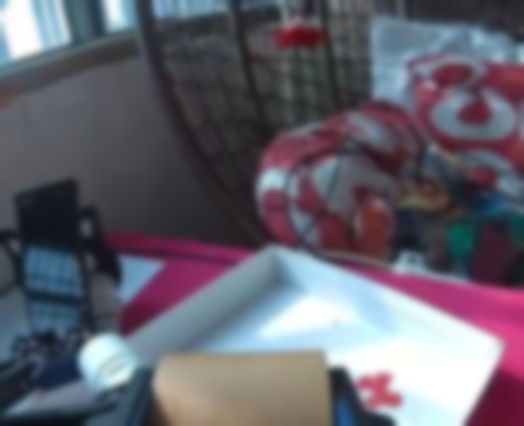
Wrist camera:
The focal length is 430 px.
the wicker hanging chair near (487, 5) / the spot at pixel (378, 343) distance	84cm
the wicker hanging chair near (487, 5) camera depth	79cm
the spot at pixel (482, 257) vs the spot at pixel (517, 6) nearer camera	the spot at pixel (482, 257)
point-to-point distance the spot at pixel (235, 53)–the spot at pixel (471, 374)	58cm
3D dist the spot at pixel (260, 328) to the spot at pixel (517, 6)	90cm
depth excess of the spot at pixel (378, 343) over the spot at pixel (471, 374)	5cm
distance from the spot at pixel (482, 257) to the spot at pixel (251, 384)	37cm
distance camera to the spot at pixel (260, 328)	39cm
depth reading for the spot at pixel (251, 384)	10cm
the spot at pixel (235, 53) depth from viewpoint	67cm
